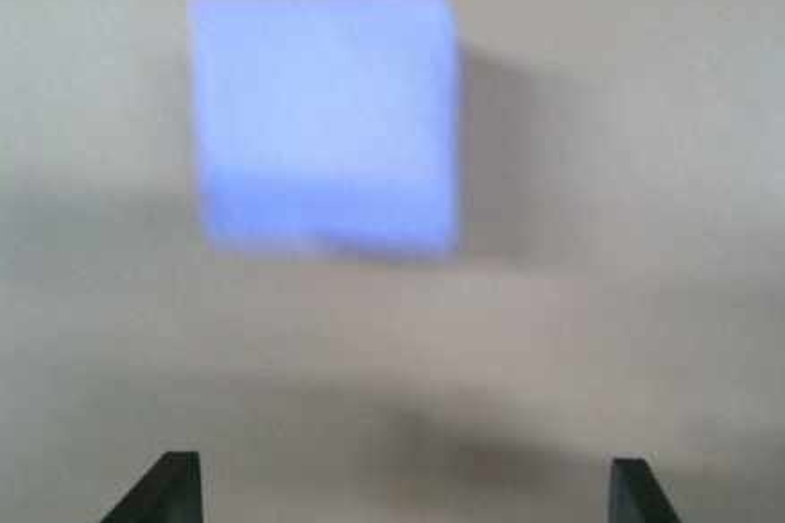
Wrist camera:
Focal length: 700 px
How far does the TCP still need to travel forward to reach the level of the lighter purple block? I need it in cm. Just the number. 0.9
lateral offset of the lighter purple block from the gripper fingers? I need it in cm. left by 1.9
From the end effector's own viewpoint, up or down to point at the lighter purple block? up
